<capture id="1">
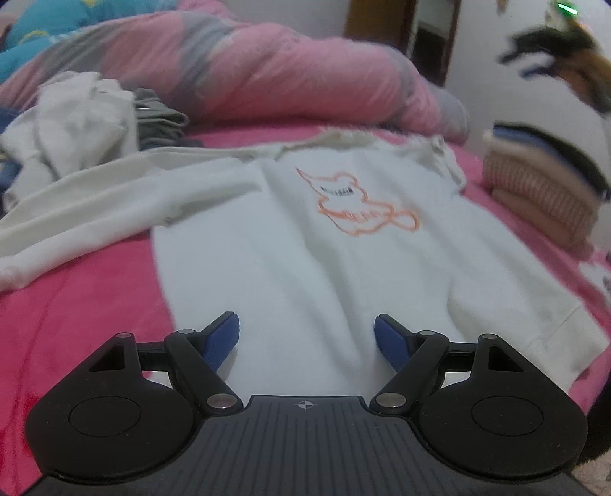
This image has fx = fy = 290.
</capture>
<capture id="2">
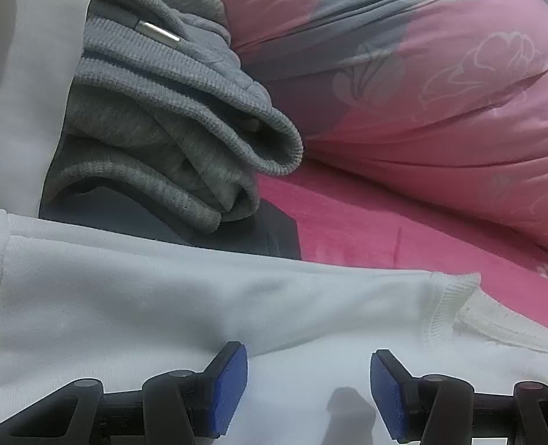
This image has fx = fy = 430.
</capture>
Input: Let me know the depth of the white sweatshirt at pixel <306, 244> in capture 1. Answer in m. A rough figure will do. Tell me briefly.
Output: 0.25 m from the camera.
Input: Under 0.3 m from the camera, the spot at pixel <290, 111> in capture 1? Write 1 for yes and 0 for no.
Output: 0
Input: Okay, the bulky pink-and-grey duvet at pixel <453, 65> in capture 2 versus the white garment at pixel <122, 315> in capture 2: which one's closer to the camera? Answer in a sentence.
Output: The white garment is nearer.
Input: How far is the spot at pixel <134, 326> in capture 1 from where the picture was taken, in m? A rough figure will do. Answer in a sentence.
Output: The camera is 0.16 m from the spot at pixel <134, 326> in capture 1.
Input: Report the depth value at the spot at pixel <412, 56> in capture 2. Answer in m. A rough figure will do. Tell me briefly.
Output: Roughly 0.26 m.
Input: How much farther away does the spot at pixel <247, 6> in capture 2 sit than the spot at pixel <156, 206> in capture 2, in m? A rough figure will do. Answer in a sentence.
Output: Depth difference is 0.09 m.
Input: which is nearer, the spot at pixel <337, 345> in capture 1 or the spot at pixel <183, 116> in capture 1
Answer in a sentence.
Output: The spot at pixel <337, 345> in capture 1 sits closer.
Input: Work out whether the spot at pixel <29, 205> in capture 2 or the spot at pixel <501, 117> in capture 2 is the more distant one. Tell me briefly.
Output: Farther: the spot at pixel <501, 117> in capture 2
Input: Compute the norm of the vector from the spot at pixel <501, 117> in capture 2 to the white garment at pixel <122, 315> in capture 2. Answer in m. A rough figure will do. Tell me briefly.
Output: About 0.30 m apart.
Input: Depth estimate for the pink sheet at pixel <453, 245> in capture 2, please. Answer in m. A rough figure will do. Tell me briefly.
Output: Around 0.34 m.
